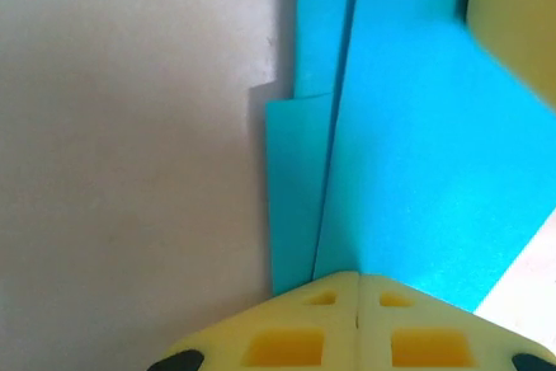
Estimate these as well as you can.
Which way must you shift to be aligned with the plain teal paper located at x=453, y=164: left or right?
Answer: Right.
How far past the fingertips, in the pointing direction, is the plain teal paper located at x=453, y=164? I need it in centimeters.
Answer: 1.2 cm.
